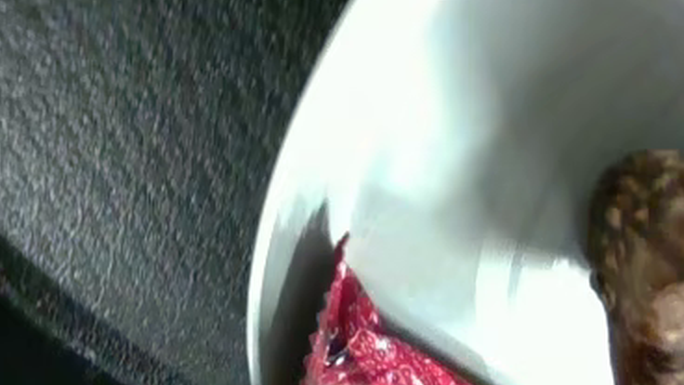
From the lens, the point at (339, 168) is about 87 millimetres away.
Along the camera's viewing axis, the point at (441, 263) is 98 millimetres out.
From where the picture was taken, the point at (67, 166) is about 85 millimetres away.
